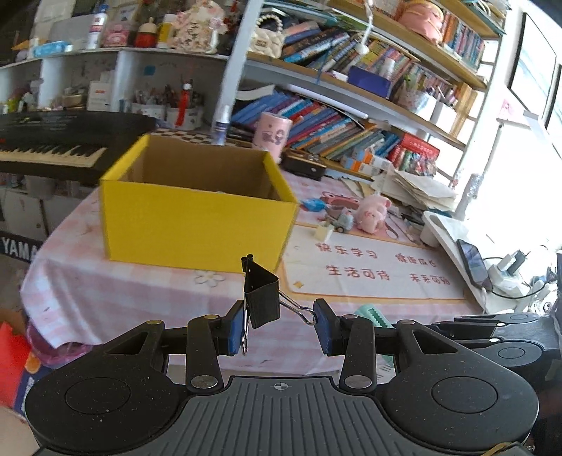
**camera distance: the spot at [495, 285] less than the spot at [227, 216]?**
no

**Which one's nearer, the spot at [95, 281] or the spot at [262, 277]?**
the spot at [262, 277]

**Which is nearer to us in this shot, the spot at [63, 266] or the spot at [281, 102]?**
the spot at [63, 266]

